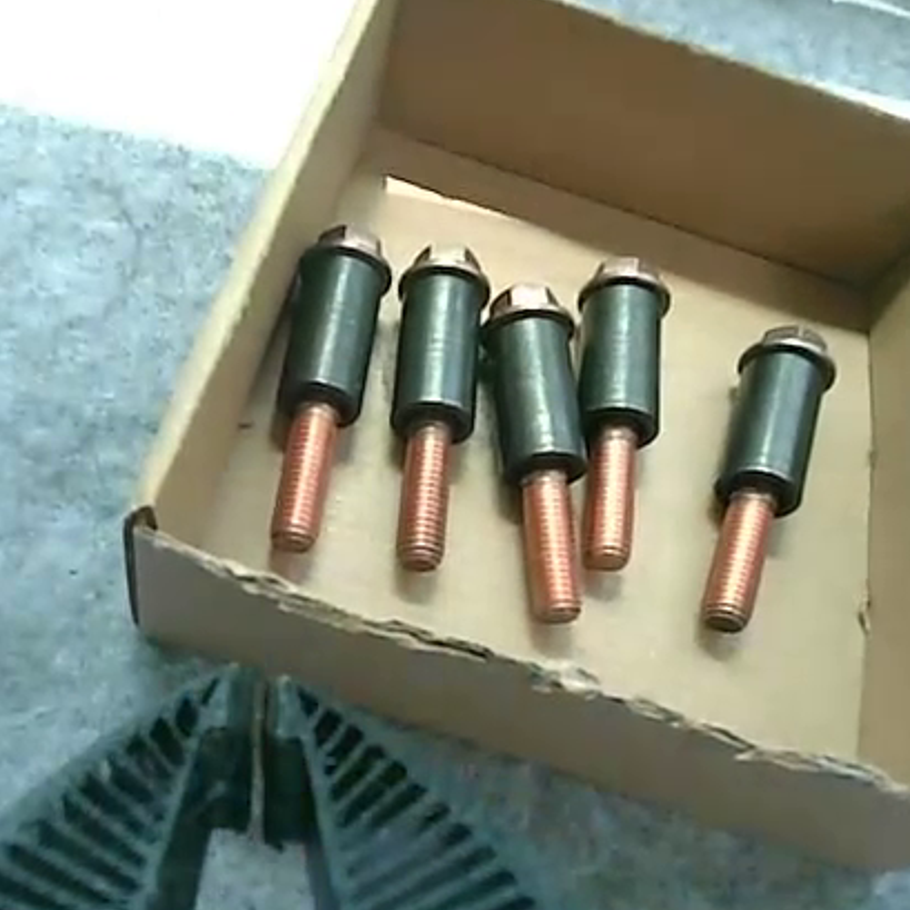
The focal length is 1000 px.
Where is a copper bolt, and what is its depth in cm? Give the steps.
Pixel: (737, 564)
Endpoints: (721, 631), (755, 493)
Size in pixels = sqrt((755 - 721)^2 + (631 - 493)^2) = 142 px
Real size: about 3.1 cm
Depth = focal length * real size / size in pixels = 1000 * 3.1 / 142 = 21.8 cm
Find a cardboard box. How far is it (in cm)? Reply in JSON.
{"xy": [490, 116], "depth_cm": 24.7}
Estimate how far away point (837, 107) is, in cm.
22.2
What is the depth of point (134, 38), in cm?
26.3
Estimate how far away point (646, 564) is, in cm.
21.4
